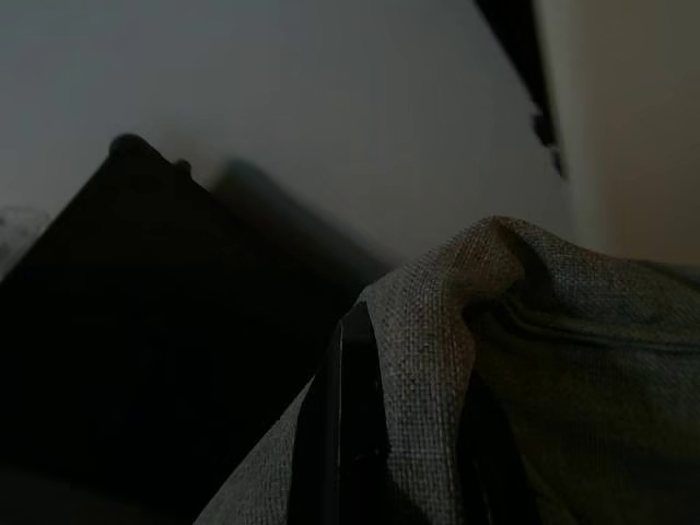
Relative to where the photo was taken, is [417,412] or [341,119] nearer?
[417,412]

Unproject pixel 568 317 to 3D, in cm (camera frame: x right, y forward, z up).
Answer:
(5.1, 10.3, -1.4)

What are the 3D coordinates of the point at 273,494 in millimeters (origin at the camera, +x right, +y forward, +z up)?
(-14, 79, -43)

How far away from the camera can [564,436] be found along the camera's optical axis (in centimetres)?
9.7

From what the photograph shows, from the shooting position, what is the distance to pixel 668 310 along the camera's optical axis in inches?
3.81

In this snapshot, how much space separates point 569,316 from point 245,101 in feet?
1.668

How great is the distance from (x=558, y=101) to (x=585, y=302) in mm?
210

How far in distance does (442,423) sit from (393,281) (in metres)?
0.032

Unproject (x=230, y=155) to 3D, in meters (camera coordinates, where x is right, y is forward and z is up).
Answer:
(-0.162, 0.598, 0.137)

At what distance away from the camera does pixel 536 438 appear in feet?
0.318

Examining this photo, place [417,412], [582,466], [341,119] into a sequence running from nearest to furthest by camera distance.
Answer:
[417,412]
[582,466]
[341,119]

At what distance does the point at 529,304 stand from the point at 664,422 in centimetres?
3.7

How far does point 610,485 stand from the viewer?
9.3 cm

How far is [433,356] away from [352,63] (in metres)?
0.466

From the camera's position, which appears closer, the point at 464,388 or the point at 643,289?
the point at 464,388

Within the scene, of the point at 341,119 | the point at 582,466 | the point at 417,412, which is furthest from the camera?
the point at 341,119

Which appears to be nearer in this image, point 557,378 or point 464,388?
point 464,388

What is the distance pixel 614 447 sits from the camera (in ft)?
0.313

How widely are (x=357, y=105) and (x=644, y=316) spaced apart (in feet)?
1.510

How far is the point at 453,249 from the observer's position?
9.6 centimetres

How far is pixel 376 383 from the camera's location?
0.075m

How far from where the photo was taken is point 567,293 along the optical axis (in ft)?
0.335

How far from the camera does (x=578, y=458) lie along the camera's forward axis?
9.5cm
